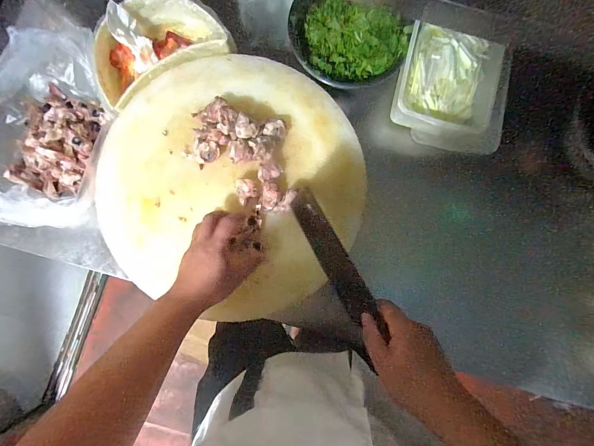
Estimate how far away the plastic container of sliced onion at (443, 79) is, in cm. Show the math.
Endpoints: (471, 35), (439, 149)
Real size ~ 22.4 cm
Apparent size = sqrt((471 - 439)**2 + (149 - 35)**2) = 118 px
Focal length ~ 300 px
Depth = focal length * real size / apparent size = 300 * 22.4 / 118 = 56.9 cm
